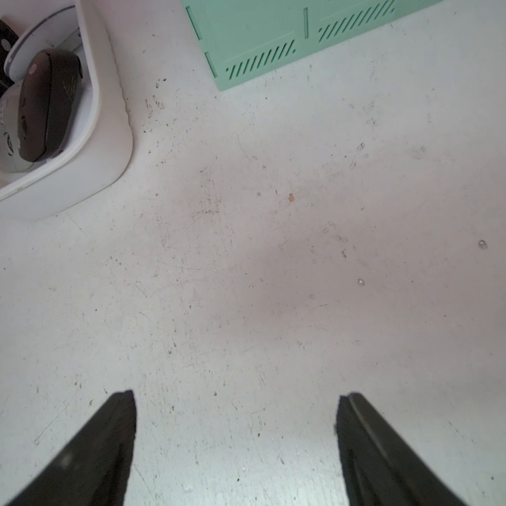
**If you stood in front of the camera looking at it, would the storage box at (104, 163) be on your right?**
yes

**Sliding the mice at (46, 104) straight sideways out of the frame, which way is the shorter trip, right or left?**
left

